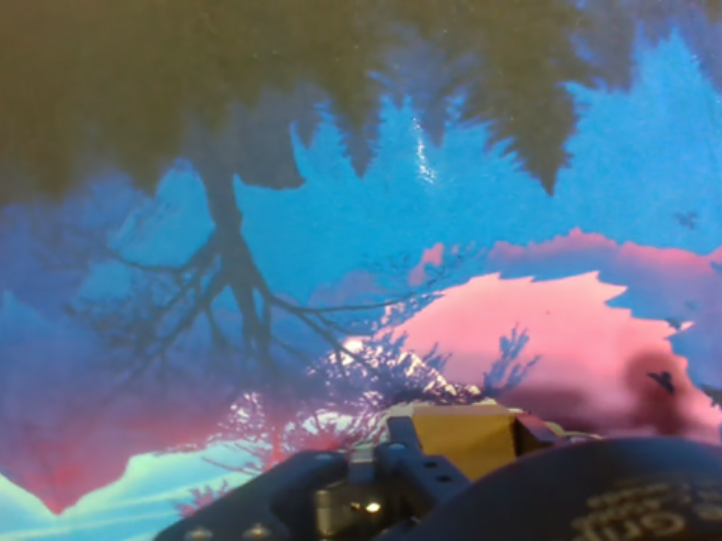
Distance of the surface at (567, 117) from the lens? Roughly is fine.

33 centimetres.

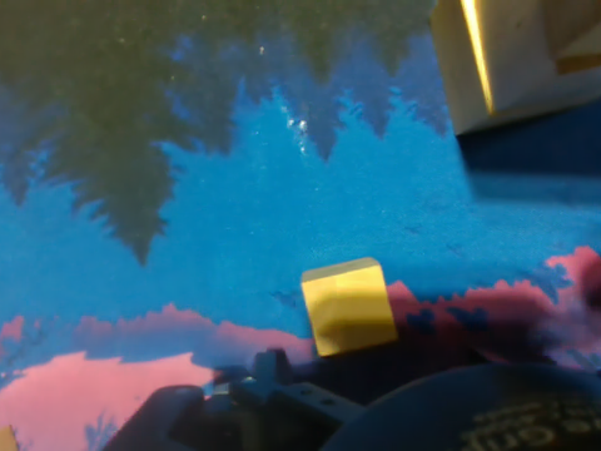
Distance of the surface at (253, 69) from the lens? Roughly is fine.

24 centimetres.

